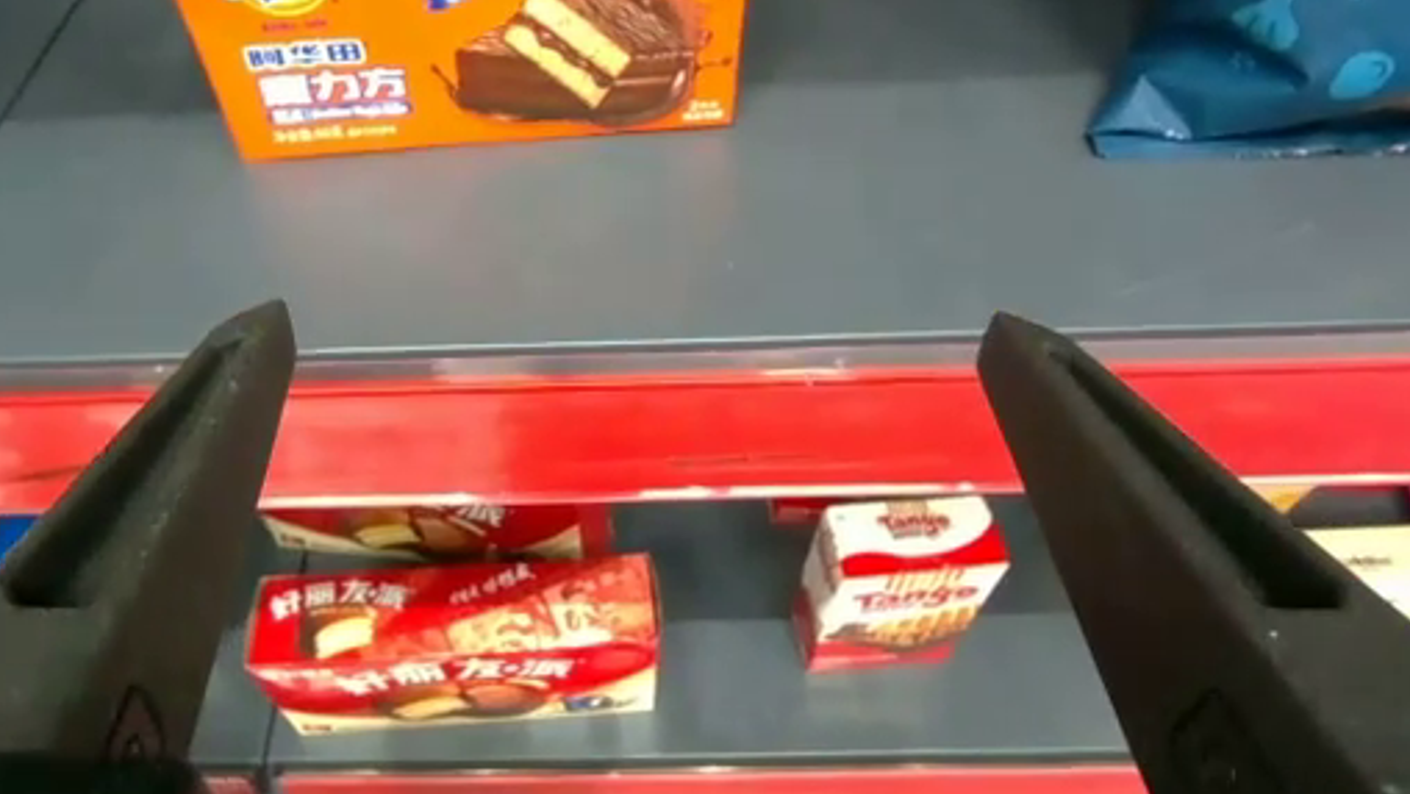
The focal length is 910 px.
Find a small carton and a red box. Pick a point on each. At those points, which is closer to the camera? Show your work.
Small carton: pixel (476, 531), depth ≈ 62.5 cm
Red box: pixel (517, 639), depth ≈ 52.6 cm
Depths: 52.6 < 62.5
Closer to the camera: red box
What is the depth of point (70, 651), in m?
0.071
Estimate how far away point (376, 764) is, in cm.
59.7
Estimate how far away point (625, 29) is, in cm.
29.3
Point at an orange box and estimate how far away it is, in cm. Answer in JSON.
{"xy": [451, 4], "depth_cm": 28.2}
